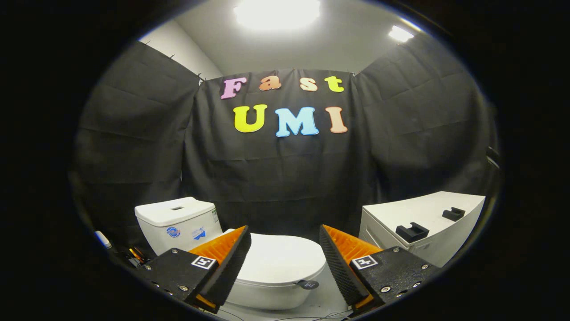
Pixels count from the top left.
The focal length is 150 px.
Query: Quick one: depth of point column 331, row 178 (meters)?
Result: Approximately 1.17 m
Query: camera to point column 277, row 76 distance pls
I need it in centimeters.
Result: Approximately 124 cm
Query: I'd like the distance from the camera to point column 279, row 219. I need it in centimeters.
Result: Approximately 115 cm
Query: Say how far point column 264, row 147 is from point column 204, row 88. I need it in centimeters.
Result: Approximately 109 cm
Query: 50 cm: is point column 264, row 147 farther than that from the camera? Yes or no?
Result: Yes
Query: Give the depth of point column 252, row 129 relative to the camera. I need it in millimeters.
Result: Approximately 1187 mm
